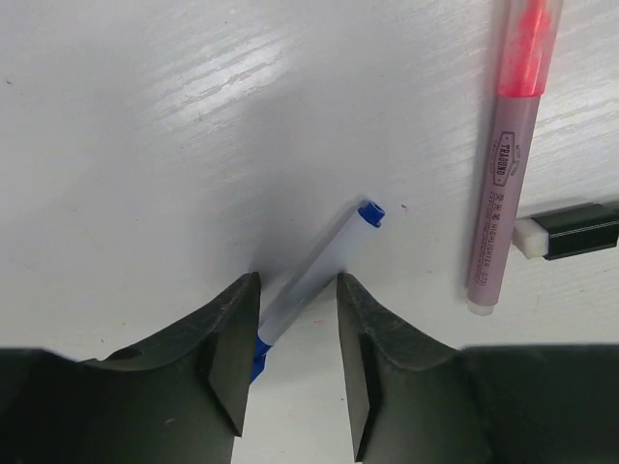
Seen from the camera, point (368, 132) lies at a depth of 4.8in.
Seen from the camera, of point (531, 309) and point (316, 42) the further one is point (531, 309).
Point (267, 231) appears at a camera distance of 5.5in.
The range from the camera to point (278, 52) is 4.3in.
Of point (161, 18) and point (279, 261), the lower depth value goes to point (161, 18).
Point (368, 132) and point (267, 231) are 2.0in apart.
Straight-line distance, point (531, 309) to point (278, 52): 5.4in.
